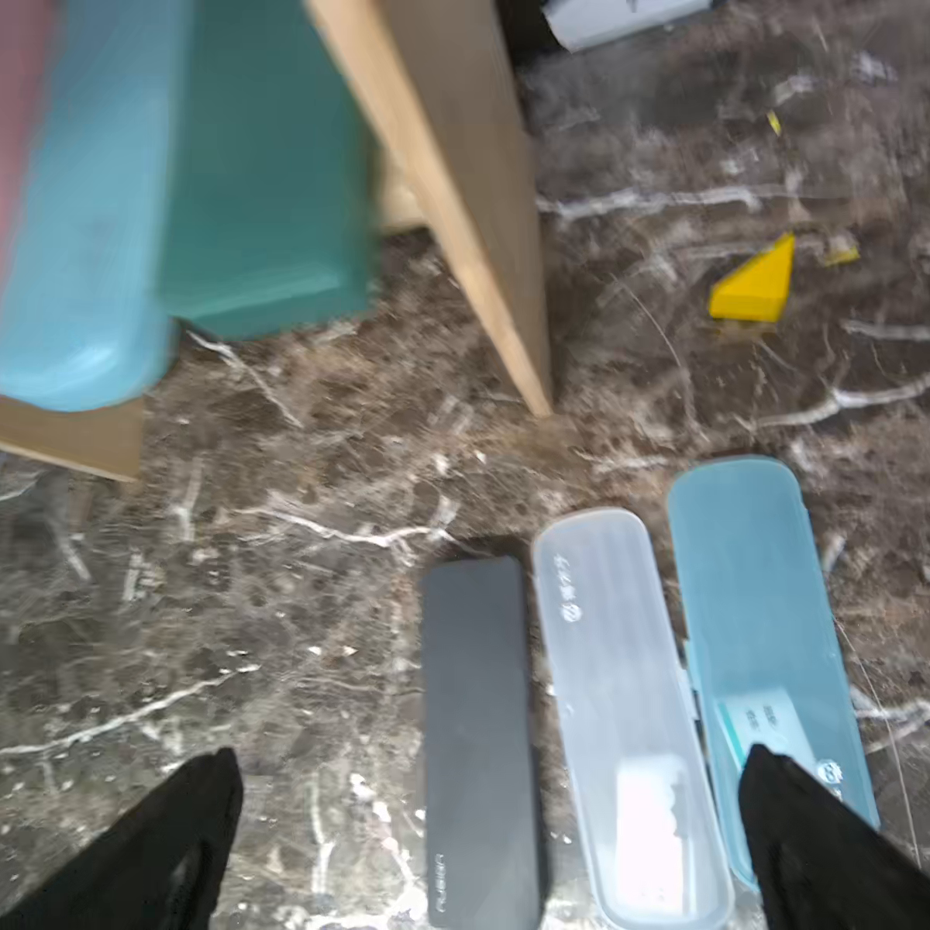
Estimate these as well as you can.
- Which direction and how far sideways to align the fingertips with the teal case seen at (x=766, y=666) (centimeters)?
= right by 15.6
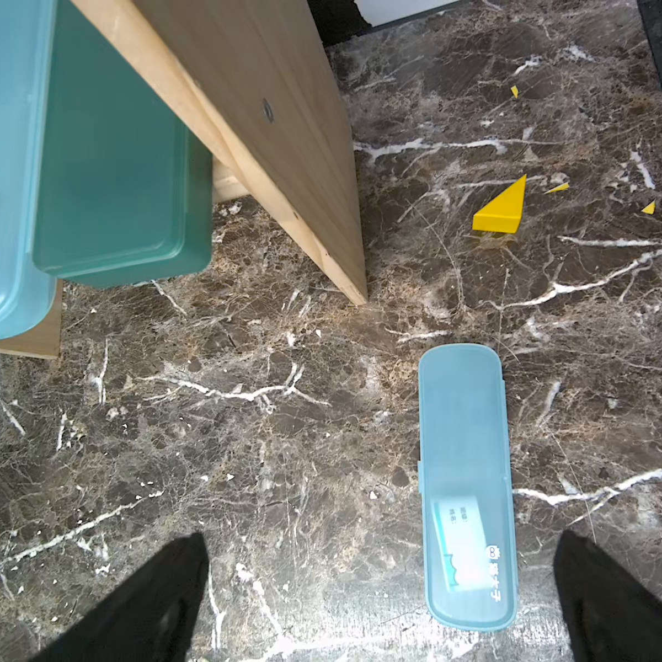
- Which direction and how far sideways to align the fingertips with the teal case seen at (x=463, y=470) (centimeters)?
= right by 7.3
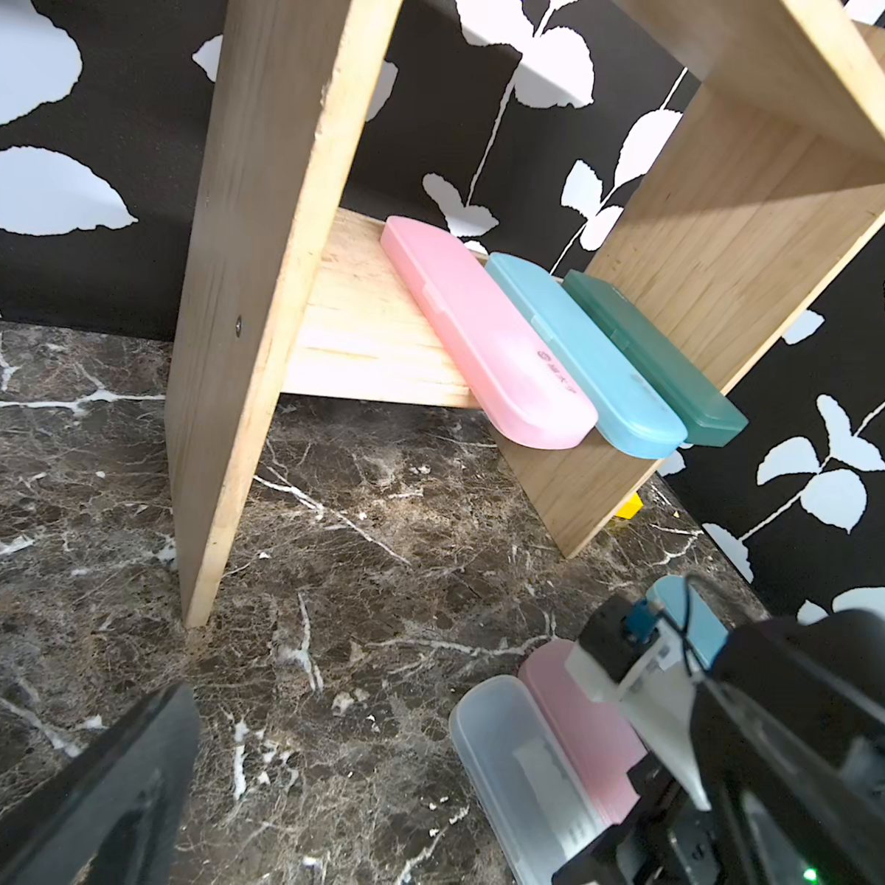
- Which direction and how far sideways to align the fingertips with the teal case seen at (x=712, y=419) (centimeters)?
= right by 19.2
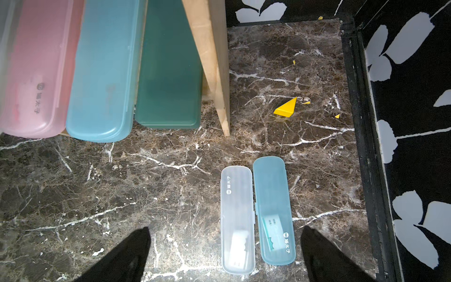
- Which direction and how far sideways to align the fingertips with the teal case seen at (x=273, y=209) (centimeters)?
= right by 11.0
